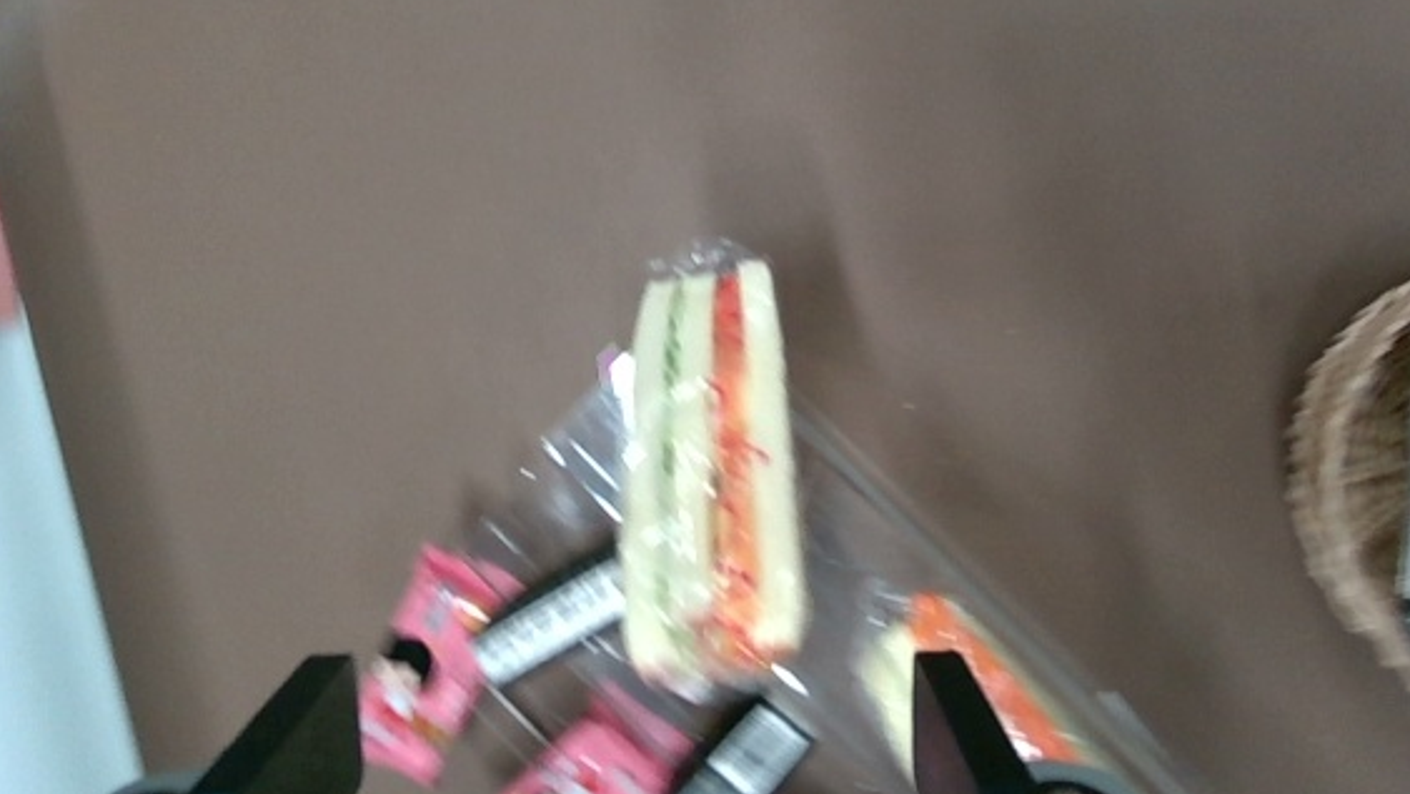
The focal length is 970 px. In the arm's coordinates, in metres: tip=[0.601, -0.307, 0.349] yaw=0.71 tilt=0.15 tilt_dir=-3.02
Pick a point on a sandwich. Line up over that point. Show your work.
Sandwich: pixel (710, 469)
Going straight down, the gripper lands at: (728, 491)
Offset right in the picture ≈ -0.006 m
Offset up in the picture ≈ 0.005 m
Picture right, in the arm's axes = (cos(yaw), sin(yaw)) = (cos(0.71), sin(0.71)) = (0.758, 0.652)
Picture up, in the arm's axes = (-sin(yaw), cos(yaw)) = (-0.652, 0.758)
Move = offset right · picture right + offset up · picture up = -0.006 · (0.758, 0.652) + 0.005 · (-0.652, 0.758) = (-0.008, 0.000) m
New position = tip + move = (0.601, -0.307) + (-0.008, 0.000) = (0.593, -0.307) m
Distance to move = √((-0.008)² + 0.000²) = 0.008 m
Lined up before the move (within 0.02 m)? 0.008 < 0.02, so yes
